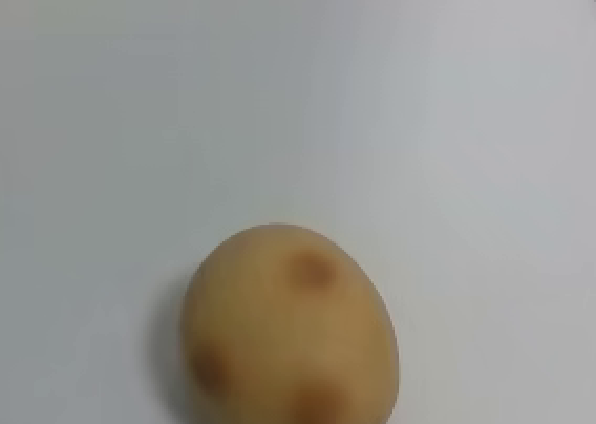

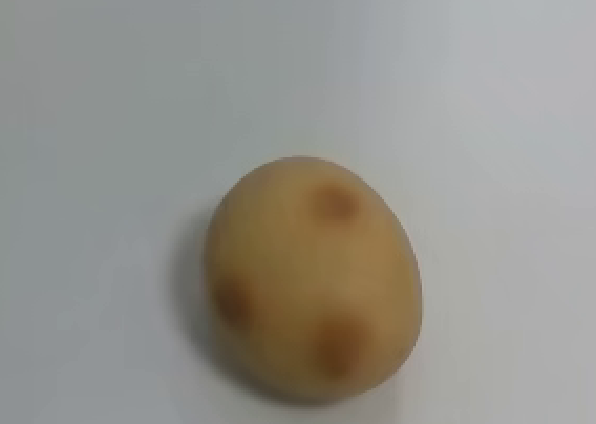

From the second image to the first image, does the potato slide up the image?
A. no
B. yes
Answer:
A
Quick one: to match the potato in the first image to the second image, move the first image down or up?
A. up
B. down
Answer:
A
